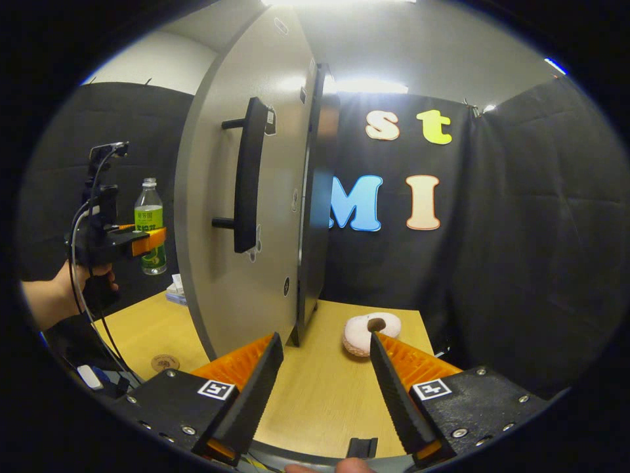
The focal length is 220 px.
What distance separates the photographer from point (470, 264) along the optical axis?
0.693 metres

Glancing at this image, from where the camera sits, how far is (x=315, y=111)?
1.404 ft

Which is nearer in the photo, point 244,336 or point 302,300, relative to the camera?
point 244,336

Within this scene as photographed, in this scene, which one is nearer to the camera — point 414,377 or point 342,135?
point 414,377

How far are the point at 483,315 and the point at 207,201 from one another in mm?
902

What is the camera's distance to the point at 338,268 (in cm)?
91.2

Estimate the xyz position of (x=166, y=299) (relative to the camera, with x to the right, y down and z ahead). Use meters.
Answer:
(-0.636, 0.292, 0.684)

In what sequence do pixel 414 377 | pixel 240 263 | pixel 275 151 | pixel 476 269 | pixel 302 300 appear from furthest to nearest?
pixel 476 269 > pixel 302 300 > pixel 275 151 > pixel 240 263 > pixel 414 377

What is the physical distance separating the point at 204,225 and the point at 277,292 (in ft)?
0.784

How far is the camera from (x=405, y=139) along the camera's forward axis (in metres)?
0.891

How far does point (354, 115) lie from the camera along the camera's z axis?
0.966 m

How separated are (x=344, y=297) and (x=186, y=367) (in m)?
0.725

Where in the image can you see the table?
[326,401]

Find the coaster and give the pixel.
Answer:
(164, 362)

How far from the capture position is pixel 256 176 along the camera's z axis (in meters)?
0.169

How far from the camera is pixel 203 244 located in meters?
0.153

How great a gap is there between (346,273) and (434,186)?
0.621 m

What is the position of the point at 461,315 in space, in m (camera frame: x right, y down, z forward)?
(0.620, 0.381, 0.670)

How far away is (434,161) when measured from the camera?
0.841 meters
